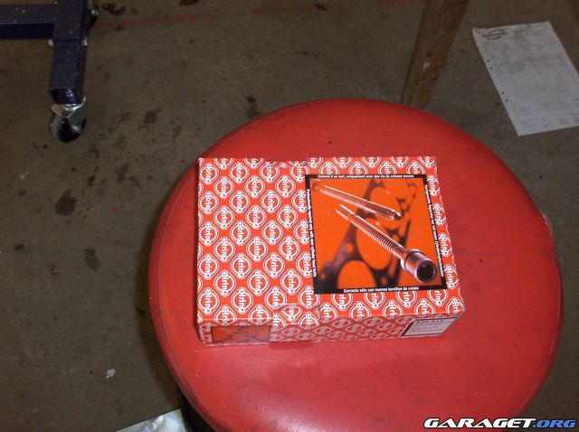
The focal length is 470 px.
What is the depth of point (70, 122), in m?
0.87
